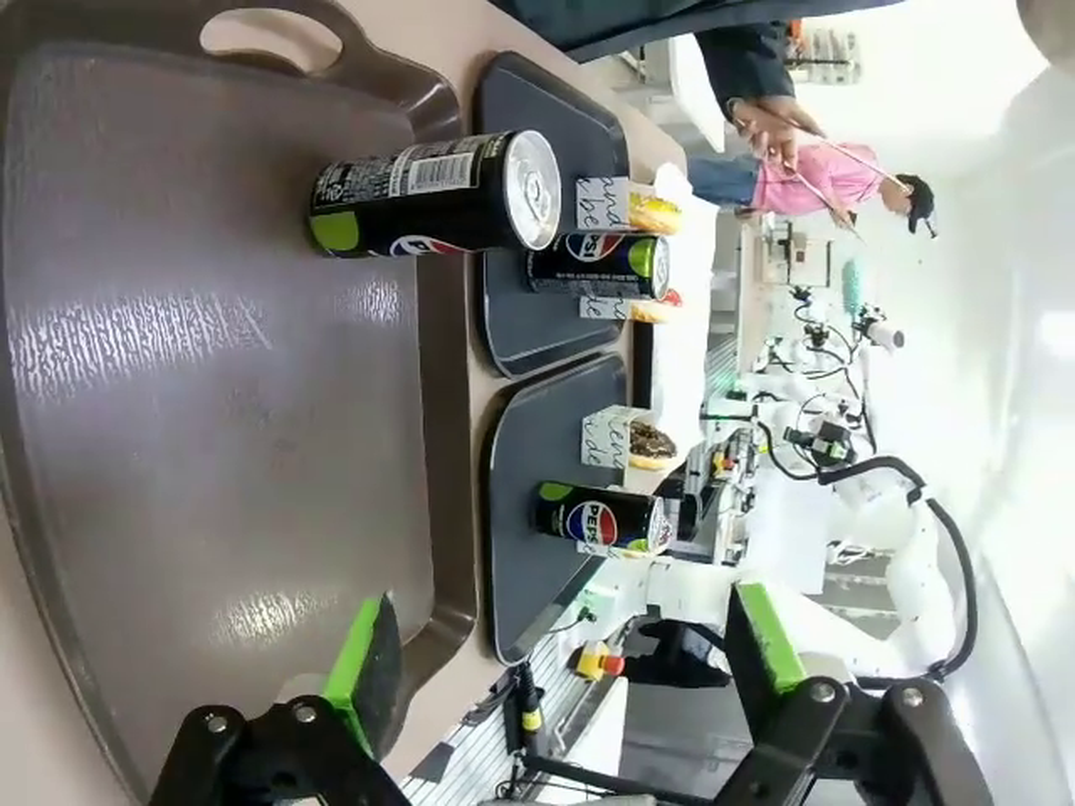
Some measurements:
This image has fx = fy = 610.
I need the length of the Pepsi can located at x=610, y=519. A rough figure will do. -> about 117 mm
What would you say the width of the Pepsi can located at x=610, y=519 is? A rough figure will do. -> about 50 mm
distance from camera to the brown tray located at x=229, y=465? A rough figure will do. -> about 255 mm
